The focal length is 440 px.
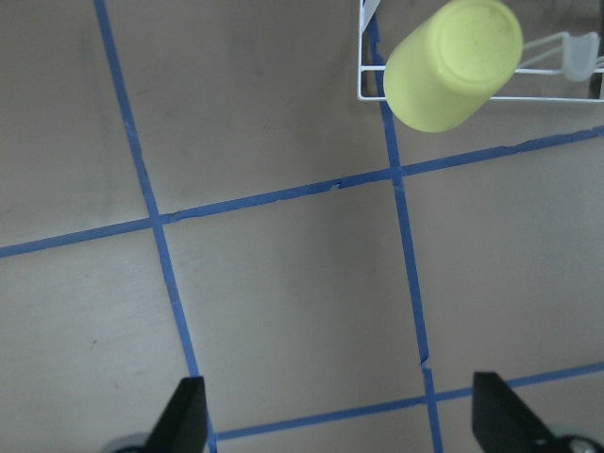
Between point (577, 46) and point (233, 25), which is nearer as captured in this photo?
point (577, 46)

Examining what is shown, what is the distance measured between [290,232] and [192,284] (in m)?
0.113

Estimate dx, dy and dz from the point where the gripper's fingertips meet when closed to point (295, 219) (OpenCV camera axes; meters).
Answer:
(-0.020, -0.065, 0.270)

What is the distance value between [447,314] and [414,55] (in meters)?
0.274

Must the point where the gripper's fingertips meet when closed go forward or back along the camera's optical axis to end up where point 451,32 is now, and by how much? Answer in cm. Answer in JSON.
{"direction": "forward", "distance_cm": 9.0}

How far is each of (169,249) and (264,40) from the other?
0.720 feet

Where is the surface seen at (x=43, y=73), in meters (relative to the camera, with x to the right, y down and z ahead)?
(-0.242, -0.143, 0.407)

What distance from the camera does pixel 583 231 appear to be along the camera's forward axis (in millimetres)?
430

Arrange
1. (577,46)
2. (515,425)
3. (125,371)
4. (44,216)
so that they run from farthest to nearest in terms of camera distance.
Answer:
(125,371), (44,216), (577,46), (515,425)

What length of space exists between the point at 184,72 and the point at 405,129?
212 mm

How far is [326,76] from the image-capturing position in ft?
1.330

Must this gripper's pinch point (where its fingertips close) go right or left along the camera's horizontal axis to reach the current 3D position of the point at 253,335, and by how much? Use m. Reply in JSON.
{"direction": "left", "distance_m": 0.064}

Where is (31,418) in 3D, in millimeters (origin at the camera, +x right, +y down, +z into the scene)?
(-294, 208, 471)

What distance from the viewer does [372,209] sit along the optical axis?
42.8 centimetres

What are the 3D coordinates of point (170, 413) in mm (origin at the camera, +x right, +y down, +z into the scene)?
(-37, 52, 121)

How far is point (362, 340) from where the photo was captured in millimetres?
453

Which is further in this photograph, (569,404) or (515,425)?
(569,404)

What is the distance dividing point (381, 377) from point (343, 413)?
5.7 cm

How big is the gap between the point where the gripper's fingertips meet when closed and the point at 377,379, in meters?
0.324

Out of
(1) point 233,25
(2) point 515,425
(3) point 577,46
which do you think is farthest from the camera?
(1) point 233,25

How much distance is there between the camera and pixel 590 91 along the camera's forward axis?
0.405m

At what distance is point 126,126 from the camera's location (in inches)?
16.35

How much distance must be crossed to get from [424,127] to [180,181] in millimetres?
232

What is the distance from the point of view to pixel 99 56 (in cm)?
40.4

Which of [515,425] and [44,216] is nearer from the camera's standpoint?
[515,425]

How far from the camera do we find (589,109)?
409 mm

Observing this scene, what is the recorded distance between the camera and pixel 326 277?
0.441 m
